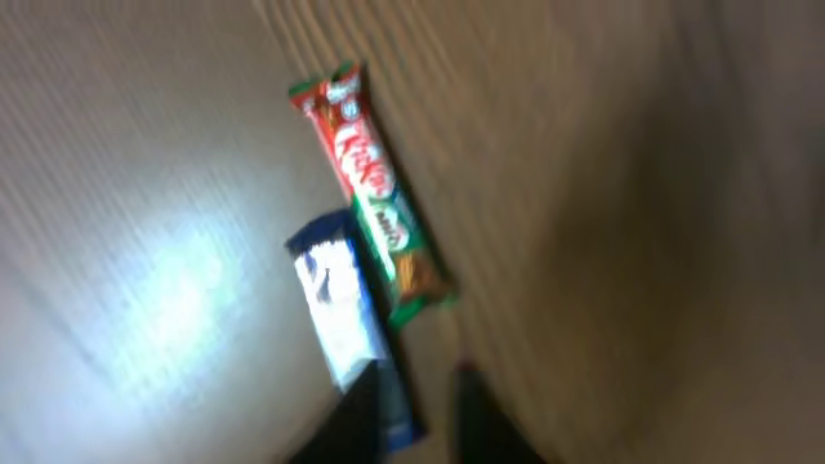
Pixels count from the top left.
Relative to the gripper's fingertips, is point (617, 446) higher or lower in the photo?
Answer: Lower.
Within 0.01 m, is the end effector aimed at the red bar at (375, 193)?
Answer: No.
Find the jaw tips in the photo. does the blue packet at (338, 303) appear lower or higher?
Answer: Higher.
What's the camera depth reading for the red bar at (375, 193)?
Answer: 0.222 m.
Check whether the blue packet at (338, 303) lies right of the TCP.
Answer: No.
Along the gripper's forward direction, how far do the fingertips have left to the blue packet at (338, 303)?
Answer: 0.121 m.
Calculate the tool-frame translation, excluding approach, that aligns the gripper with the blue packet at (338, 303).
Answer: 0.043 m left, 0.066 m down.
